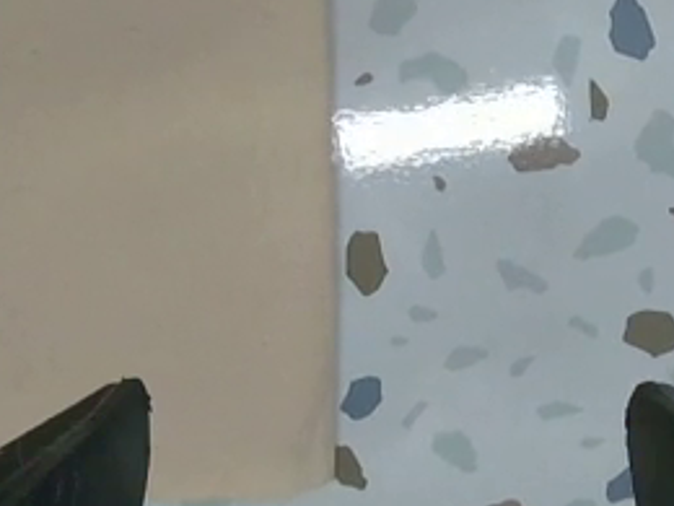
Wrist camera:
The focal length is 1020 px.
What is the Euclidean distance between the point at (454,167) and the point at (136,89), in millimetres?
About 93mm
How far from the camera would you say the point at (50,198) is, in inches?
About 11.3in
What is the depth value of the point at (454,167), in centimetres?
About 29.9cm
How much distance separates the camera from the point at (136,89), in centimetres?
About 28.0cm
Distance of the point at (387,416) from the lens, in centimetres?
About 32.7cm
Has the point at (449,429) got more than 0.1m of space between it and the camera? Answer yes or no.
Yes
